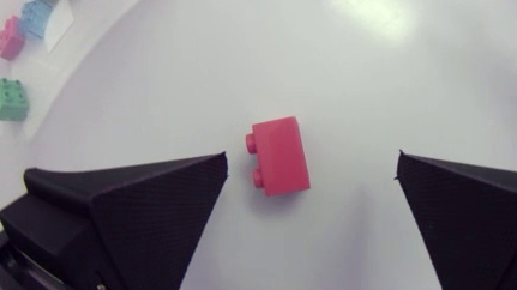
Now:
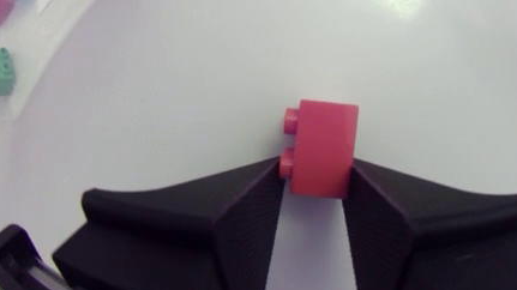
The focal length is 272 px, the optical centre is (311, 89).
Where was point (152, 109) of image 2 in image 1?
[144, 133]
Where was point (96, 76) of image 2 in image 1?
[99, 106]
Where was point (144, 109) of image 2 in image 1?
[137, 133]
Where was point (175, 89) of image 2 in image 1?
[161, 116]
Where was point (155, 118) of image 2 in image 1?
[145, 139]
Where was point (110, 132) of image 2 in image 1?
[111, 152]
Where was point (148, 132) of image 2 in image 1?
[140, 151]
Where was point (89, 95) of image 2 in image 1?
[93, 122]
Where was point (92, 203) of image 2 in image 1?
on the gripper
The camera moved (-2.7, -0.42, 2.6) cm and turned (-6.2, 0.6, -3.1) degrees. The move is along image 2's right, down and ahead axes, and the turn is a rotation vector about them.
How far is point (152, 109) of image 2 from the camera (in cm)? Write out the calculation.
Match in image 1: (144, 133)
Lens distortion: too large to triangulate
Depth by eye: about 11.5 cm
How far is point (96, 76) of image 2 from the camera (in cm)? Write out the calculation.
Match in image 1: (99, 106)
Lens distortion: too large to triangulate
Depth by eye: about 11.4 cm
